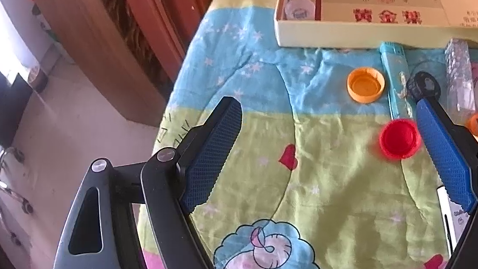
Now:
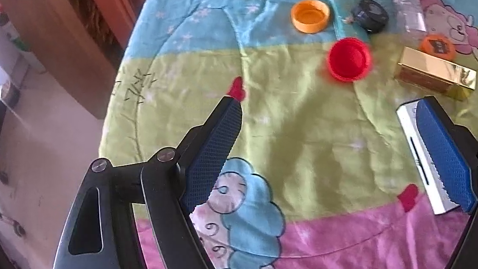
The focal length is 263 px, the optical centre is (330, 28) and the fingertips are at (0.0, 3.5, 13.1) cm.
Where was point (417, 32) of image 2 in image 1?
[466, 111]
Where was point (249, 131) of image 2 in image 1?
[298, 199]
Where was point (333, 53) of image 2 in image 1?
[386, 130]
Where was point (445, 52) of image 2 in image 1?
out of view
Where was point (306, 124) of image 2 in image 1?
[353, 197]
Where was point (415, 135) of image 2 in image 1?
[448, 211]
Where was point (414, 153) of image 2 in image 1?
[446, 227]
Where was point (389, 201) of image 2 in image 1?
[416, 267]
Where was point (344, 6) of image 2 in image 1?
[399, 77]
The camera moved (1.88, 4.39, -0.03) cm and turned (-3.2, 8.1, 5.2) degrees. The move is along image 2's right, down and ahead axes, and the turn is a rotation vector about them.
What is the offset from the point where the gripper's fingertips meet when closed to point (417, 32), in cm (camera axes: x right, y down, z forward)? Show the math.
Same point in image 1: (466, 111)
Lens distortion: too large to triangulate
Estimated depth ≈ 20.3 cm
Right of the camera ≈ 6.9 cm
Down from the camera ≈ 0.3 cm
From the fingertips = (right, down, depth) - fingertips = (6.9, 0.3, 20.3) - (0.0, 3.5, 13.1) = (6.9, -3.2, 7.2) cm
Between the fingers? no
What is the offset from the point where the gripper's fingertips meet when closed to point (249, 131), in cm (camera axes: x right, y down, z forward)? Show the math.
Same point in image 1: (298, 199)
Lens distortion: too large to triangulate
Estimated depth ≈ 15.0 cm
Right of the camera ≈ -5.1 cm
Down from the camera ≈ 6.4 cm
From the fingertips = (right, down, depth) - fingertips = (-5.1, 6.4, 15.0) - (0.0, 3.5, 13.1) = (-5.1, 2.9, 1.9) cm
Between the fingers? no
